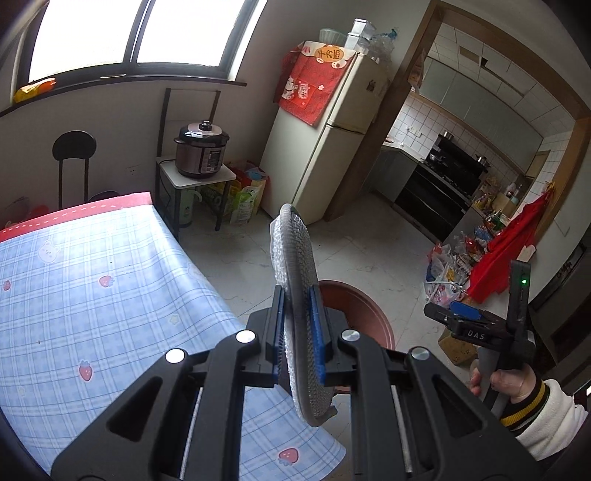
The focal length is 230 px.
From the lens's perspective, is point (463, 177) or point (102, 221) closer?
point (102, 221)

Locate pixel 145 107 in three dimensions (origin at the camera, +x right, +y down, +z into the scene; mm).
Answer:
(-822, -709, 890)

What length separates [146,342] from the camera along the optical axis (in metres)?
0.244

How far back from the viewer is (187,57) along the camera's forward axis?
962mm

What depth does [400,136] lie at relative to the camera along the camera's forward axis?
3.105 metres

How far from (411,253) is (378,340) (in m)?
2.114

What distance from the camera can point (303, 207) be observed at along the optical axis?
1.665 m

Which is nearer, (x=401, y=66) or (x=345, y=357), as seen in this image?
(x=345, y=357)

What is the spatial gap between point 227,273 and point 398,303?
4.208 ft

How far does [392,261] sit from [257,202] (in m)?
1.342

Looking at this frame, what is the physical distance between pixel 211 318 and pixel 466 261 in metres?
2.663

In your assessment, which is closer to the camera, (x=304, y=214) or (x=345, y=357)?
(x=345, y=357)

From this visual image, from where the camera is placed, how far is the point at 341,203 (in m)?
2.035

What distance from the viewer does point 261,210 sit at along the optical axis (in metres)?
1.855

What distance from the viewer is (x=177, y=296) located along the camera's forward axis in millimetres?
304

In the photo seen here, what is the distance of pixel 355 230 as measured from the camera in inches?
86.06

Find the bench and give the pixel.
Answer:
(93, 281)

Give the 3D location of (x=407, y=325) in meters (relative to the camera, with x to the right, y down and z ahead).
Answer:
(0.832, 0.658, 1.457)
